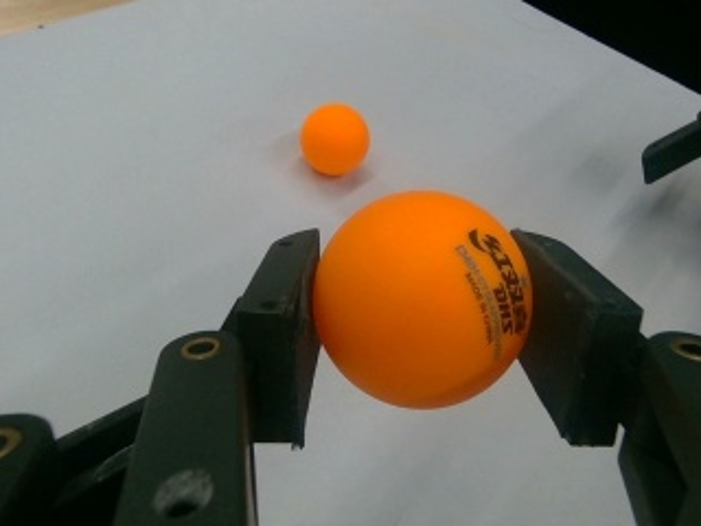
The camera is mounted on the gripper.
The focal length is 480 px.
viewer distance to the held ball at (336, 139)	26.2 centimeters.
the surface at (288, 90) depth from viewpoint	32.9 centimeters.
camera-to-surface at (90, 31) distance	33.3 centimeters.
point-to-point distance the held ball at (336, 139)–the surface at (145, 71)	15.0 centimeters.
